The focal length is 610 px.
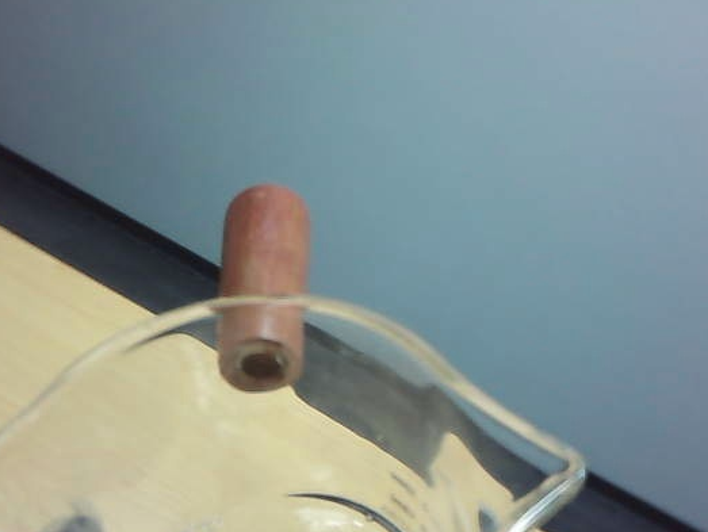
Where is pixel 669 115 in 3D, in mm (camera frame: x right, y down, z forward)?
(698, -332, 1399)

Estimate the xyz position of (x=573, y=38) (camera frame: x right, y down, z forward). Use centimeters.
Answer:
(48.1, -49.8, 138.5)

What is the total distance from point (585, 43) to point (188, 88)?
1.02m

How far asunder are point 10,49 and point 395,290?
1.36m

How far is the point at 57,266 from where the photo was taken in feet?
2.02

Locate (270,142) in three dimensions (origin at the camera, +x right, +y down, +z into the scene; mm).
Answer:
(-233, -342, 1714)

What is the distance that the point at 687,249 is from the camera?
151.9cm

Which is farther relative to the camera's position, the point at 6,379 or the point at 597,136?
the point at 597,136

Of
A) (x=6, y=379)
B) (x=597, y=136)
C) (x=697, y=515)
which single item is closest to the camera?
(x=6, y=379)

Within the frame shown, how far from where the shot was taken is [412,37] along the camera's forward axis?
1.48 meters

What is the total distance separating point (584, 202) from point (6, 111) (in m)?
1.76

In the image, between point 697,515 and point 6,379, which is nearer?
point 6,379

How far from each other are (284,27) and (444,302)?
857 millimetres

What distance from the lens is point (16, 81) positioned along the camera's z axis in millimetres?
1893

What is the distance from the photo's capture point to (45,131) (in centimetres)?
194.3

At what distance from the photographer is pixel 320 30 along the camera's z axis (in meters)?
1.54

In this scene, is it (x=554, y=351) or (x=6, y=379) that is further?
(x=554, y=351)

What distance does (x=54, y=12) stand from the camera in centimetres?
174.7

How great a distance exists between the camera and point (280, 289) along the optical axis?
0.11 metres

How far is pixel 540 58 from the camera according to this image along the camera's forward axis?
142.3 centimetres

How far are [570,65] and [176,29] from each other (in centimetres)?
100.2

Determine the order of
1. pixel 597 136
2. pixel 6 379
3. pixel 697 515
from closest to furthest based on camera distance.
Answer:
pixel 6 379 → pixel 597 136 → pixel 697 515

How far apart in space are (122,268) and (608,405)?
4.833 ft
